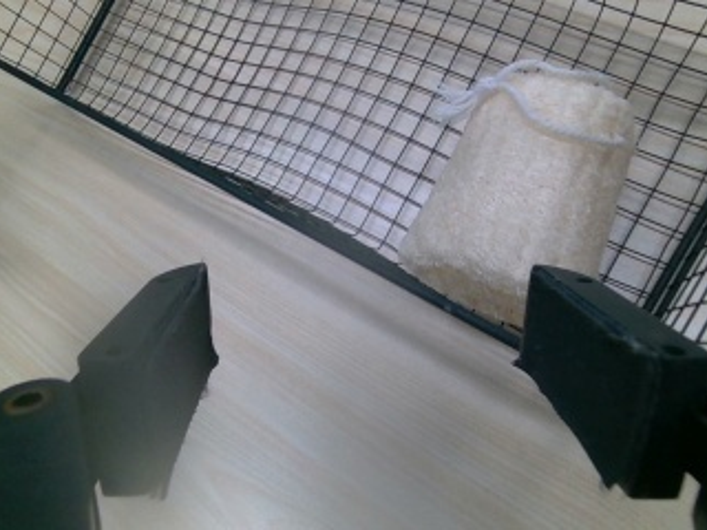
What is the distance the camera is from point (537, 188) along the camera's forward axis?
150 millimetres

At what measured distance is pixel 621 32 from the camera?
21.3 cm

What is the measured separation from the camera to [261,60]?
0.272m

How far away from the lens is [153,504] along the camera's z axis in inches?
9.48

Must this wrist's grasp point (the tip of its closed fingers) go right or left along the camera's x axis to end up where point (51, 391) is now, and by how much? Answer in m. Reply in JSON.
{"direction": "left", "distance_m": 0.043}

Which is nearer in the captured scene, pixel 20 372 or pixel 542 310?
pixel 542 310

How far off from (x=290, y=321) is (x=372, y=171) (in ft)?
0.278

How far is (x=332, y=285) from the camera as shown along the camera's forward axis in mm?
234

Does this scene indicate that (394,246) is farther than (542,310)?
Yes

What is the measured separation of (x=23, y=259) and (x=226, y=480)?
203mm

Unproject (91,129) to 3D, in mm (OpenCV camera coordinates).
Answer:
(-172, -89, 304)

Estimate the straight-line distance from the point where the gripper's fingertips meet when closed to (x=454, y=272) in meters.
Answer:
0.052

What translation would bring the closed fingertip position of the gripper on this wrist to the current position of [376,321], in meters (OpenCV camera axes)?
(0.009, 0.020, 0.112)

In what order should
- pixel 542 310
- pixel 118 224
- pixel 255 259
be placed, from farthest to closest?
pixel 118 224, pixel 255 259, pixel 542 310

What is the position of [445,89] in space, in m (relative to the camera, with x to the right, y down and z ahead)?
(0.044, -0.085, 0.235)

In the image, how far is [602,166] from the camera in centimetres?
15.2

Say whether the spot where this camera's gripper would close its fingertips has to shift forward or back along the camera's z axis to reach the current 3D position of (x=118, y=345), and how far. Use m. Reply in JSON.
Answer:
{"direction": "back", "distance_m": 0.045}

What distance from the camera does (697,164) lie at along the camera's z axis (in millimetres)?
198

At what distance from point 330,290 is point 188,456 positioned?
0.368 ft

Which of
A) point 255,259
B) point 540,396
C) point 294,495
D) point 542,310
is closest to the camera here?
point 542,310

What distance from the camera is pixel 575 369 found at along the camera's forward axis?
84 millimetres

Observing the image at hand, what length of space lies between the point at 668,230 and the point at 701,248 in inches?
0.50

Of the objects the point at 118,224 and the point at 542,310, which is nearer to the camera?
the point at 542,310

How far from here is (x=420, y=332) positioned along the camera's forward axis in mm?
218

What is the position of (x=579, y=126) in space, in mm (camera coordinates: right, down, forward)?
(70, -43, 153)

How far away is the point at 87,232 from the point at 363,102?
7.37 inches
